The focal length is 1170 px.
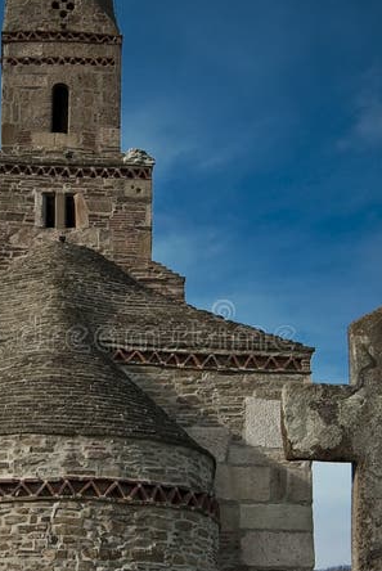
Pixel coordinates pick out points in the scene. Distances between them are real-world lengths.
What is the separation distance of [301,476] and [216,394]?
5.66 feet

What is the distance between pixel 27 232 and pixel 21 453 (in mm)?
7784

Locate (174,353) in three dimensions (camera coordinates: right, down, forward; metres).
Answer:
(-0.25, 1.00, 17.32)

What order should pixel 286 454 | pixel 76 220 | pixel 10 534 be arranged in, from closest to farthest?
1. pixel 286 454
2. pixel 10 534
3. pixel 76 220

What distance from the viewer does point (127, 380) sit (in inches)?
620

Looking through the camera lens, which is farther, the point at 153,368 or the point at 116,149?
the point at 116,149

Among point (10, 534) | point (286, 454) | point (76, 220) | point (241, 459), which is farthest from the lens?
point (76, 220)

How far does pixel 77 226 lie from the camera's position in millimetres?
21176

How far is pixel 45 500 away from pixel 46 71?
1142 centimetres

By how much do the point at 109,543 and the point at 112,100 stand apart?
36.9 feet

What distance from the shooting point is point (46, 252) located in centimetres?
1915

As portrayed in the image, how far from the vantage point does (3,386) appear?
49.2 ft

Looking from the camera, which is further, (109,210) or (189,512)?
(109,210)

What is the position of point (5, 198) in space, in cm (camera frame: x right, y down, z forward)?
(-332, -156, 2101)

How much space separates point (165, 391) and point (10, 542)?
4463mm

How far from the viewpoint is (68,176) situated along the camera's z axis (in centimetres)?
2142

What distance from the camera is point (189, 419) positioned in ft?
55.9

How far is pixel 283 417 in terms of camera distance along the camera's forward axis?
18.3 ft

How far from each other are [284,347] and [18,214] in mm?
5975

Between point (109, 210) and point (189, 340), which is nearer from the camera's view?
point (189, 340)

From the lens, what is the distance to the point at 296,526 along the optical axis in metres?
16.6

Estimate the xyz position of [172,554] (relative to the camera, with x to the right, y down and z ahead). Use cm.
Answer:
(-21, 317, 1370)

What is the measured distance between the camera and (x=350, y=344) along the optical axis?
5.74 metres
